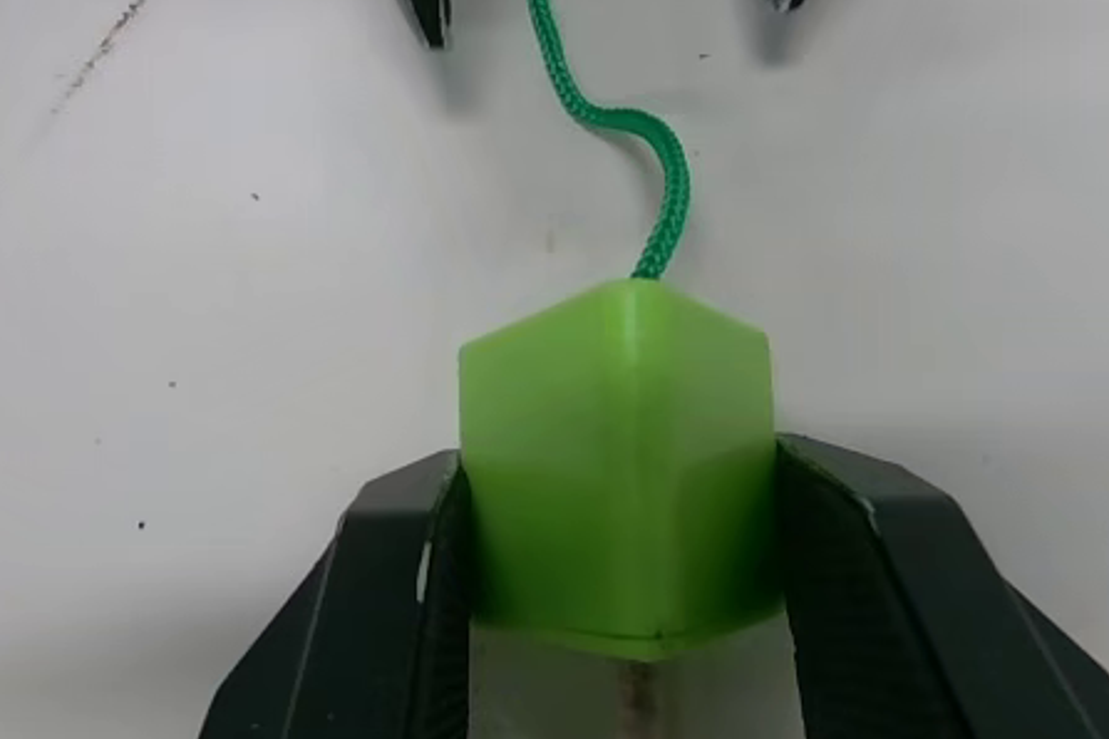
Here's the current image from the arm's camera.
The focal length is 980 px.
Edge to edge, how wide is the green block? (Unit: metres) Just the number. 0.029
